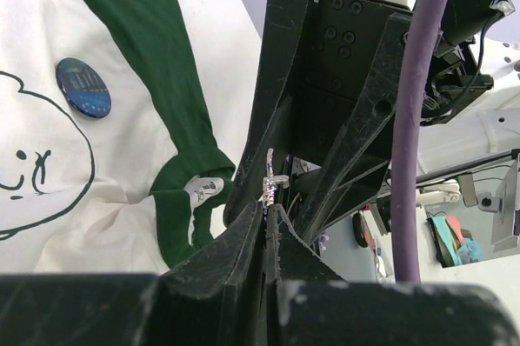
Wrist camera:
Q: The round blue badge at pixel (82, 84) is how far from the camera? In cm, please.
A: Roughly 25.2 centimeters from the viewpoint.
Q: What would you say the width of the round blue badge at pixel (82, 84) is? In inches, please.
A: Maybe 1.7 inches.
